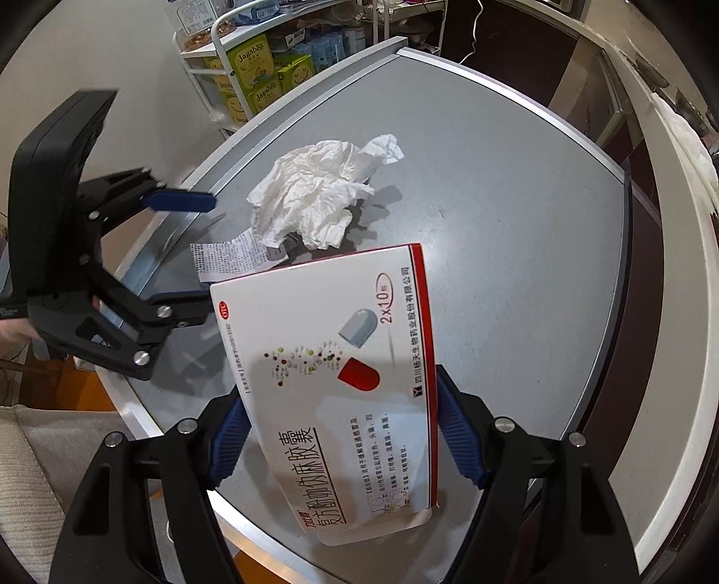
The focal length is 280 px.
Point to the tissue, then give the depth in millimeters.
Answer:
(314, 197), 154 millimeters

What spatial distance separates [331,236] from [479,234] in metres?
0.112

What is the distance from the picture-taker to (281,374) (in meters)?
0.088

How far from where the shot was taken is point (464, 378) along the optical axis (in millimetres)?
160

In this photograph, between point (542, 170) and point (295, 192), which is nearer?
point (295, 192)

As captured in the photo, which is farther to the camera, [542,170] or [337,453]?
[542,170]

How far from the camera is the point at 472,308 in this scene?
0.171 m

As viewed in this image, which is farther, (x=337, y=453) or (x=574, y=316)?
(x=574, y=316)

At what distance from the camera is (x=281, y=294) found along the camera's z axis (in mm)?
84

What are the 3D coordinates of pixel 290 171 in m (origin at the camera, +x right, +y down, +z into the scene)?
(-0.036, -0.086, 0.163)

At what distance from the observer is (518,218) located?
0.185 metres

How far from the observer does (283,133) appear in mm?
230

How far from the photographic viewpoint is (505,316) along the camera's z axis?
16.7 cm

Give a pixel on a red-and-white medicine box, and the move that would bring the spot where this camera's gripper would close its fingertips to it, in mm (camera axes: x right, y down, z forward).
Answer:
[341, 368], offset (-3, -15, -40)

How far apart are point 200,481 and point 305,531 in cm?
8.6

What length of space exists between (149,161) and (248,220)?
1.877ft

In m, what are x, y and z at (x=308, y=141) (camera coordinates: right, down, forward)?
(-0.035, -0.150, 0.223)

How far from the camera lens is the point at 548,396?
149 mm

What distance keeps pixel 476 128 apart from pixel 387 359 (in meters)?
0.258
